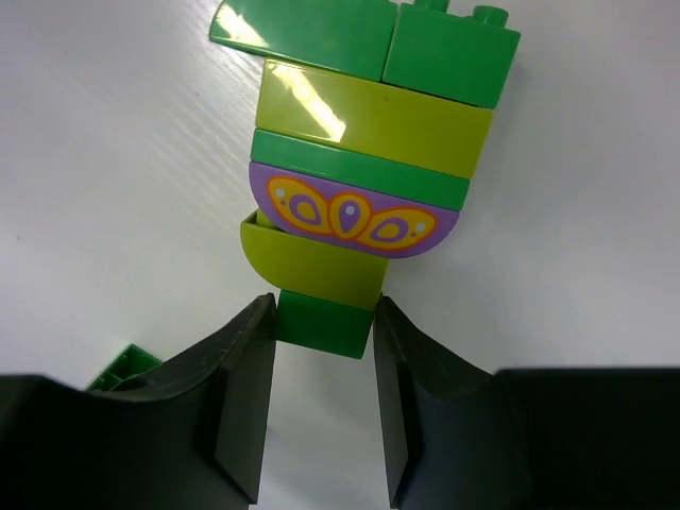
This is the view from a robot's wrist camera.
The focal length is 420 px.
Scanning this photo from top to bottom, which do you reach first, the green brick at [390, 177] or the green lego at [444, 55]?
the green lego
Where, right or left, would the green lego at [444, 55] be in a top-bottom flipped copy of the picture?
right
